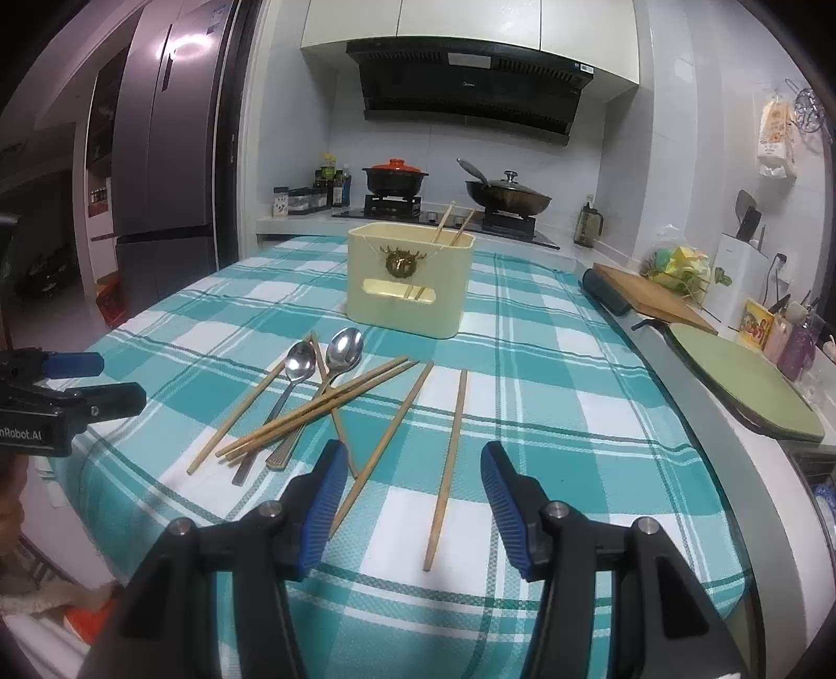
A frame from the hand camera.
> How wide should I open the fingers to get around the cream utensil holder?
(1) 7.3 centimetres (2) 15.5 centimetres (3) 1.6 centimetres (4) 3.4 centimetres
(2)
